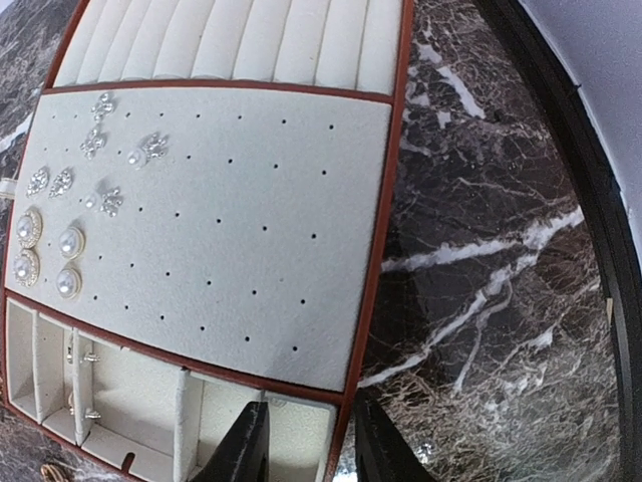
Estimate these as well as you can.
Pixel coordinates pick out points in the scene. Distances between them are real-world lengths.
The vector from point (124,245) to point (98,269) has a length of 15 mm.
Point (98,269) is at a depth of 104 mm.
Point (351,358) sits 95 mm from the camera.
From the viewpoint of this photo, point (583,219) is 110 mm away.
